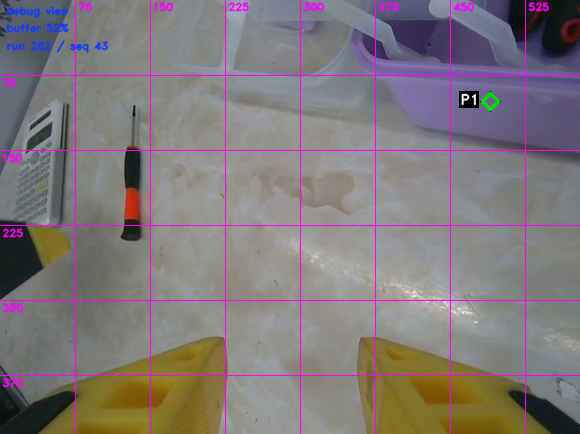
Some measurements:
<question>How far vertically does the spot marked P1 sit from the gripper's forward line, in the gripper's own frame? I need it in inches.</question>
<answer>Around 2 inches up, I think.</answer>
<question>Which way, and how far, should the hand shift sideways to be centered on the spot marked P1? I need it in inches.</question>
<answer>Maybe 3 inches right.</answer>
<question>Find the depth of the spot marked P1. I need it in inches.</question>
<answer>Somewhere near 6 inches.</answer>
